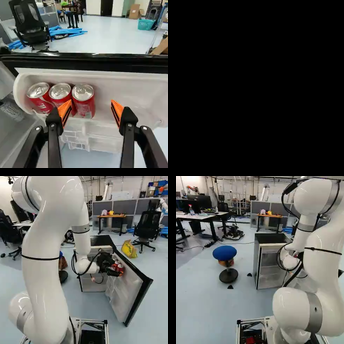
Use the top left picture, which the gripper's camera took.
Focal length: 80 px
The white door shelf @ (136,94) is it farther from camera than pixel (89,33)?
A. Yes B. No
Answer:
B
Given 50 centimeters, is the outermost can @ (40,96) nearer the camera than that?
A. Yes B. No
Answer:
A
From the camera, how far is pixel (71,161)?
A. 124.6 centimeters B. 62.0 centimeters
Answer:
B
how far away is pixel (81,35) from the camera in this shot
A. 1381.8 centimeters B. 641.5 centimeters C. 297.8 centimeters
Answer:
C
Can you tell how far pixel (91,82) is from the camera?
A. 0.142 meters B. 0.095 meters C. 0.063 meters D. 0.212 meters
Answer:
D
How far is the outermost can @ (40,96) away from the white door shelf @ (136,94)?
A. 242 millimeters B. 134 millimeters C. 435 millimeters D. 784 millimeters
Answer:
A
